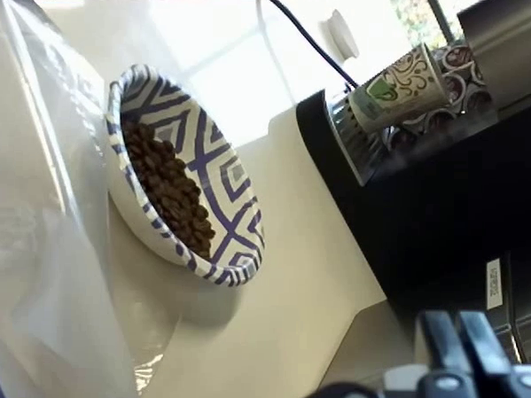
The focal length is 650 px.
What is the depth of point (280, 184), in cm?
63.7
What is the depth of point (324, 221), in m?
0.704
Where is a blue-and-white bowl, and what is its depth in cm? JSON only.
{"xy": [151, 100], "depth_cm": 42.7}
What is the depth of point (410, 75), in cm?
80.0
